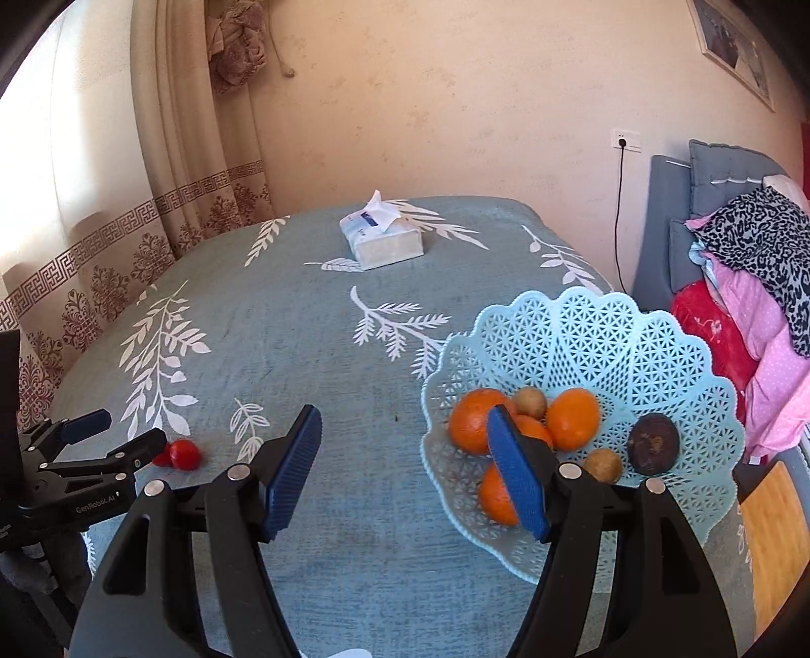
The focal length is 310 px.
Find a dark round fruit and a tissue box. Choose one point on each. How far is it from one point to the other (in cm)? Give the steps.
Dark round fruit: pixel (653, 444), depth ≈ 13.8 cm
Tissue box: pixel (375, 245), depth ≈ 39.6 cm
Offset across the image ≈ 26.5 cm
Depth offset = 39.6 - 13.8 = 25.8 cm
Distance = sqrt(offset across the image^2 + depth offset^2) = sqrt(26.5^2 + 25.8^2) = 37.0 cm
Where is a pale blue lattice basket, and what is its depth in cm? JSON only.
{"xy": [637, 359], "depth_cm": 19.4}
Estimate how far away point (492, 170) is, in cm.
104.7
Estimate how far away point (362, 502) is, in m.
0.173
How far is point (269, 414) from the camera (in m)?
0.239
